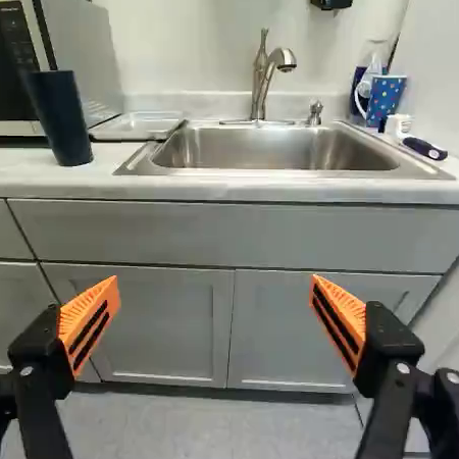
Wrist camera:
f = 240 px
The dotted blue cup at [388, 88] doesn't move, so does the dark cup at [52, 90] have to travel farther from the camera or closer to the camera to get to it?
Answer: farther
To get the dark cup at [52, 90] over to the dotted blue cup at [388, 88], would it have to go right or left in the image?
Answer: right
Is the 17cm opening of the gripper too small for the dark cup at [52, 90]? Yes or no?
Answer: no
